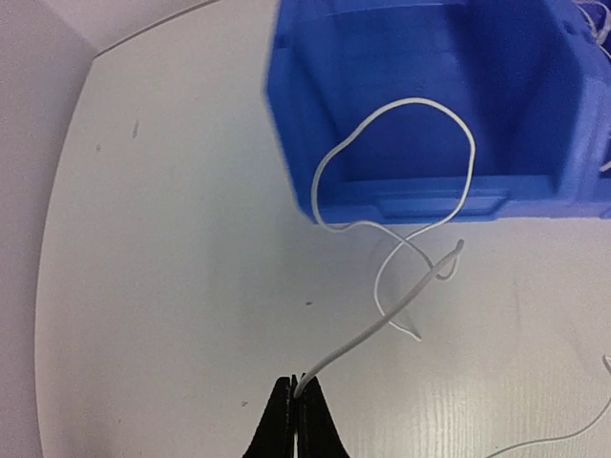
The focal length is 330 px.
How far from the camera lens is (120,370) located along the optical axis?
0.242 meters

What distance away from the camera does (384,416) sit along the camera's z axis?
17.8 centimetres

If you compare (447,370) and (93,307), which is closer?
(447,370)

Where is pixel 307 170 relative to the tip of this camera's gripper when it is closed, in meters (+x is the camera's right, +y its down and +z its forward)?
(0.006, -0.079, 0.064)

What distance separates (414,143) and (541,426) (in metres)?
0.219

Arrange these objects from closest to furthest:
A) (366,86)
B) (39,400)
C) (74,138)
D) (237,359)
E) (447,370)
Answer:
(447,370), (237,359), (366,86), (39,400), (74,138)

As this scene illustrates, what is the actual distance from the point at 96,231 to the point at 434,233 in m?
0.310

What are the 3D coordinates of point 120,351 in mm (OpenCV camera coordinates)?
(-157, 114, 247)

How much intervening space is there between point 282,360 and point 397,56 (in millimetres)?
254

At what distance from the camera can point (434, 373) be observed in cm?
17.7

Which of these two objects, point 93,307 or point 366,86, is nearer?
point 366,86

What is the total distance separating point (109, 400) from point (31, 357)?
16.3 centimetres

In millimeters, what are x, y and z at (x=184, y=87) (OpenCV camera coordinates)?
(-118, -145, 310)

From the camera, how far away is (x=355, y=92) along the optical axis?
0.242 m

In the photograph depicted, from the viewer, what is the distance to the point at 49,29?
336 mm

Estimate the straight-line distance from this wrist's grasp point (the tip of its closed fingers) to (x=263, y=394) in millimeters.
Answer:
130

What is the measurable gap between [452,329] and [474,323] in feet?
0.051

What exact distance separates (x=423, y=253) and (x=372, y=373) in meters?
0.084

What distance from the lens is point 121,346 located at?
24.7 centimetres

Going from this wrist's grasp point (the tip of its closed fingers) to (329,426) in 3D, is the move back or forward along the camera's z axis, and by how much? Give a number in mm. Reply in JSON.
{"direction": "back", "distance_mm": 28}

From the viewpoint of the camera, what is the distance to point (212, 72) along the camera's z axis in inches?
11.94

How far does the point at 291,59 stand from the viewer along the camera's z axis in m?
0.139

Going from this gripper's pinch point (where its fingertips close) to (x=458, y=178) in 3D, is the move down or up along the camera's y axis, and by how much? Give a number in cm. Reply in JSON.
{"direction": "up", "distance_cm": 7.6}

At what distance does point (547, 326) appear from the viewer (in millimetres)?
161

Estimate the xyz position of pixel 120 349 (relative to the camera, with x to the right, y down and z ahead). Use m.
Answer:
(-0.157, 0.113, 0.247)

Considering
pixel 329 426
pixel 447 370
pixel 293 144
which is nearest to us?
pixel 329 426

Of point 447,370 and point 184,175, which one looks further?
point 184,175
